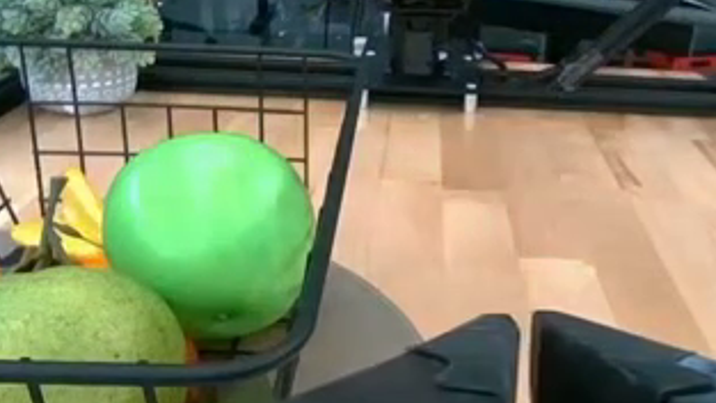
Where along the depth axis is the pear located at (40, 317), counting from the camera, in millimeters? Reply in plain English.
Seen from the camera, the pear located at (40, 317) lies at a depth of 241 mm.
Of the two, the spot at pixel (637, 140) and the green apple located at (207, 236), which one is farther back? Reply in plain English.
Given the spot at pixel (637, 140) and the green apple located at (207, 236), the farther one from the lens is the spot at pixel (637, 140).
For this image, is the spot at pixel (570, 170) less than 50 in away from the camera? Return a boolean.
True
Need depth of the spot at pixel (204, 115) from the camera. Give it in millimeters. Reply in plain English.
Along the camera's viewing axis, the spot at pixel (204, 115) is 685 mm out.
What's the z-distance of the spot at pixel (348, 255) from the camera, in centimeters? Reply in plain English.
The distance between the lens and the spot at pixel (348, 255) is 48.3 cm.
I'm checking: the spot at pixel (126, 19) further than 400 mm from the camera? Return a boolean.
True
